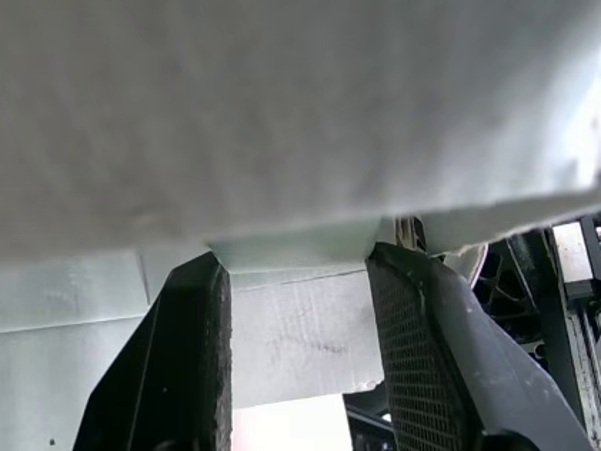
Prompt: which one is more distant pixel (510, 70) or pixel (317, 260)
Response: Pixel (317, 260).

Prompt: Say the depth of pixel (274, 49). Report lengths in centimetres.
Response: The camera is 6.0cm from pixel (274, 49).

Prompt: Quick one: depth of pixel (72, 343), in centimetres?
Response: Estimated at 14.3cm.

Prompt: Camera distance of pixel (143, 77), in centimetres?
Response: Depth: 6.0cm.

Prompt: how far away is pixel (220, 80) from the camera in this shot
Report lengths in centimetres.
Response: I'd estimate 6.2cm.

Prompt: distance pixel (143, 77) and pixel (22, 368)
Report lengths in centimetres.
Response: Somewhere around 9.7cm.

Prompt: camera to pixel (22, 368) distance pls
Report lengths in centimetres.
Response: Approximately 12.8cm.

